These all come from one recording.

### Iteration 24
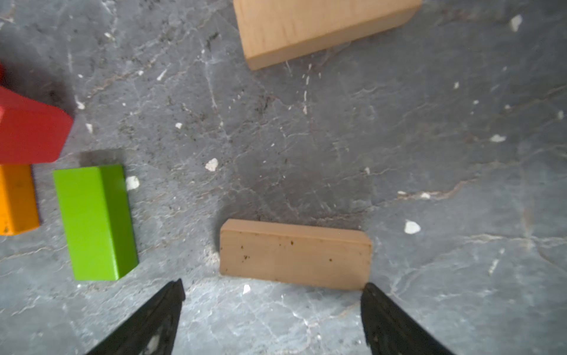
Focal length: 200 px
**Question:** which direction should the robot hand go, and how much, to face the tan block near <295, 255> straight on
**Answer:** I'd say 0.013 m right and 0.011 m up.

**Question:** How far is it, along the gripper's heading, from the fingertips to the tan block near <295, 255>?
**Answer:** 0.010 m in the pointing direction.


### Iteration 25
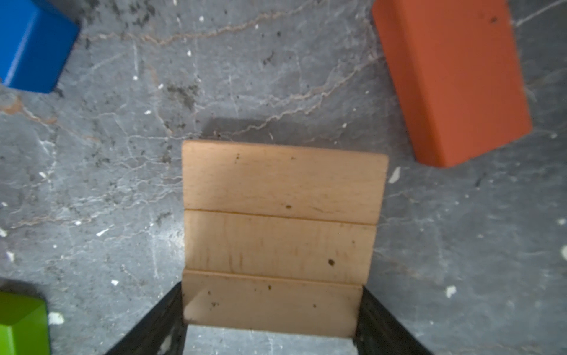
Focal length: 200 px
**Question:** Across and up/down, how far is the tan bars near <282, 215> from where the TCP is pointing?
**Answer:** Move 0.005 m right and 0.042 m up to align with the tan bars near <282, 215>.

